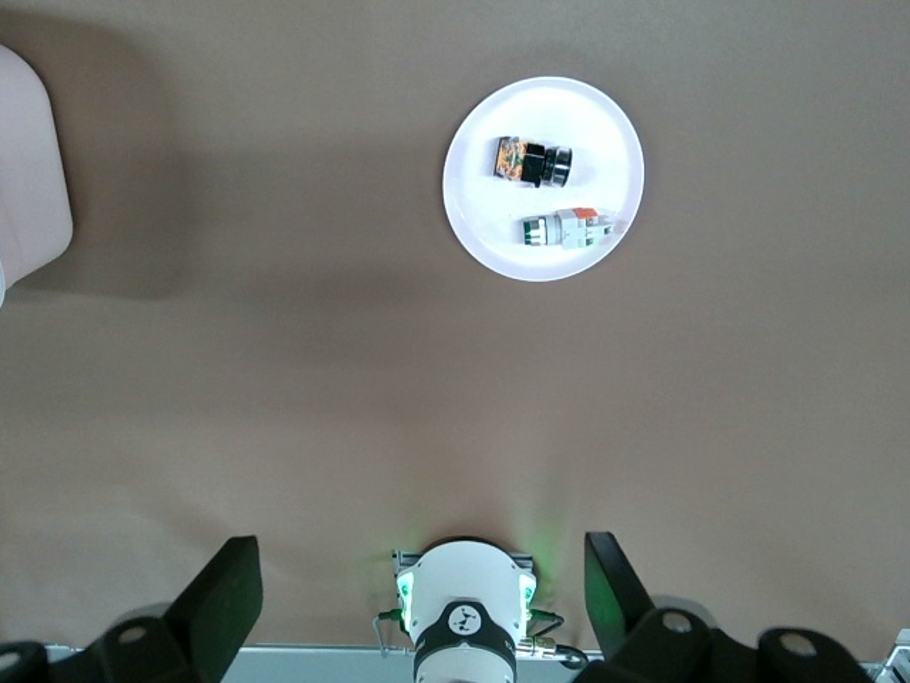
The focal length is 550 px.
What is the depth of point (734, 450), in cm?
64.8
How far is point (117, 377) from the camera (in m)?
0.624
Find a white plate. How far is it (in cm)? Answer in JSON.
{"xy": [550, 110], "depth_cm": 48.5}
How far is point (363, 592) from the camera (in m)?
0.771
